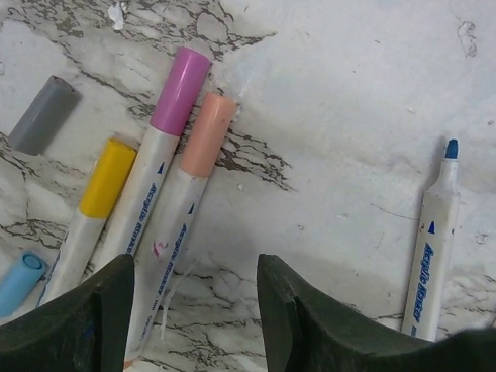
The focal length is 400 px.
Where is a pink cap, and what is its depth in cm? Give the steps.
Pixel: (180, 90)
Opposite edges: (164, 133), (196, 50)
Size in pixels = sqrt((196 - 164)**2 + (133 - 50)**2) = 89 px
Physical size ~ 3.1 cm
Depth = focal length * physical size / size in pixels = 400 * 3.1 / 89 = 13.9 cm
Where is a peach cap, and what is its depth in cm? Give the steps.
Pixel: (208, 120)
Opposite edges: (192, 174), (223, 96)
Size in pixels = sqrt((223 - 192)**2 + (174 - 96)**2) = 84 px
Physical size ~ 3.0 cm
Depth = focal length * physical size / size in pixels = 400 * 3.0 / 84 = 14.3 cm
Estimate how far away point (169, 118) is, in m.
0.145
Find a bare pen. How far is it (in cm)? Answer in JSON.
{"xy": [433, 242], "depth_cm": 15.2}
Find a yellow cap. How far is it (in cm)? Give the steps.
Pixel: (108, 178)
Opposite edges: (90, 217), (124, 142)
Size in pixels = sqrt((124 - 90)**2 + (217 - 142)**2) = 82 px
Physical size ~ 3.2 cm
Depth = focal length * physical size / size in pixels = 400 * 3.2 / 82 = 15.6 cm
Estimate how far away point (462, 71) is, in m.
0.144
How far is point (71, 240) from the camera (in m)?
0.159
